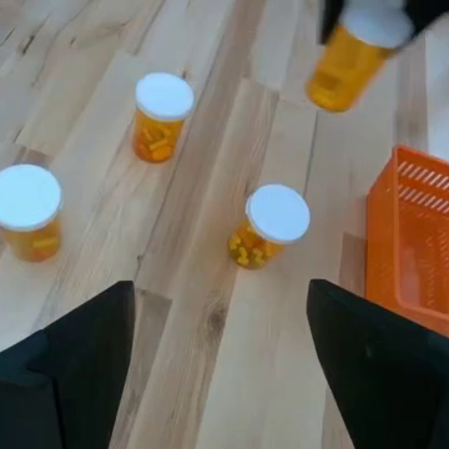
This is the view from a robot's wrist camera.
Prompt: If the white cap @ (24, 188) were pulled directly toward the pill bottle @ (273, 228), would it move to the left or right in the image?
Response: right

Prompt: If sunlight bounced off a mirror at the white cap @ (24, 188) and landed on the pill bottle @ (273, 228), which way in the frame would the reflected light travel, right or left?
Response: right

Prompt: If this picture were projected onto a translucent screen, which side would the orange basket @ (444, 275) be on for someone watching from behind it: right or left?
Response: left

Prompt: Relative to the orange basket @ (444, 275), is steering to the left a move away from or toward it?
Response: away from

